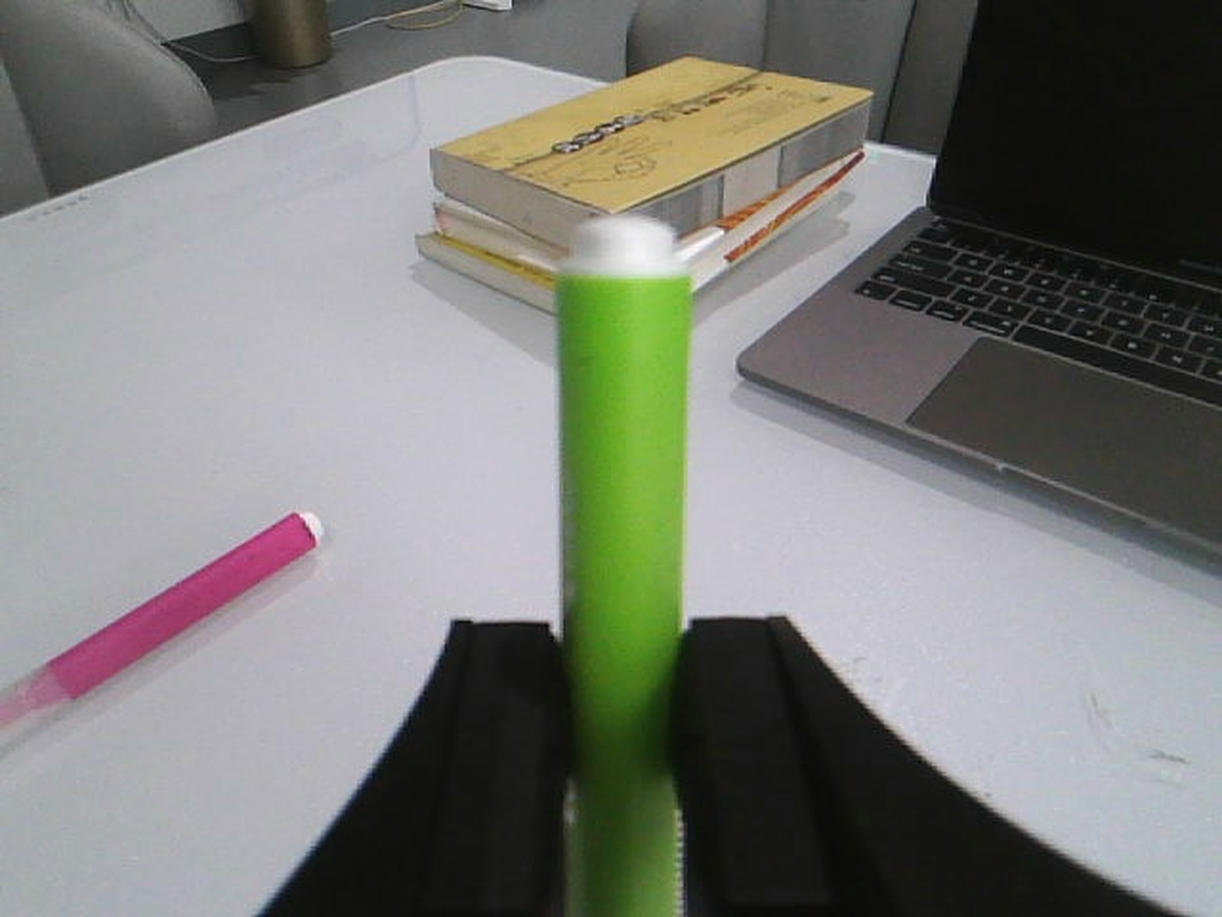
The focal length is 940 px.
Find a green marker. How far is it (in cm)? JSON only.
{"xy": [621, 285], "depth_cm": 9.3}
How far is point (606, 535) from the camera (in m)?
0.10
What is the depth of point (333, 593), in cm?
34.5
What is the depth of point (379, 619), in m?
0.34
